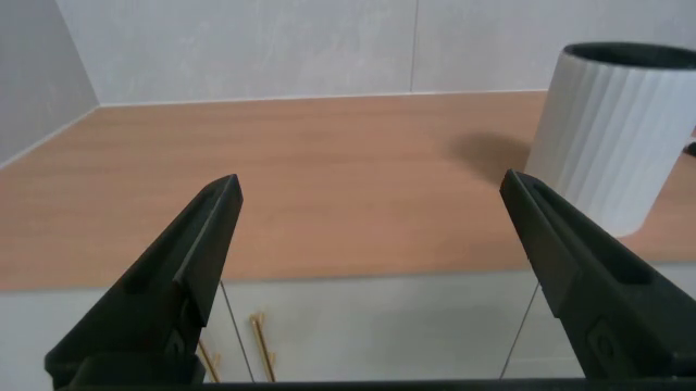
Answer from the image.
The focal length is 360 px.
(1) Camera-wise, the point at (x=619, y=135) or the point at (x=591, y=302), which is closer?
Solution: the point at (x=591, y=302)
(2) Is the point at (x=474, y=305) or the point at (x=622, y=126) the nearer one?
Solution: the point at (x=622, y=126)
(3) Compute the depth of the point at (x=620, y=121) in camera coordinates. (in inches)
Solution: about 13.7 inches
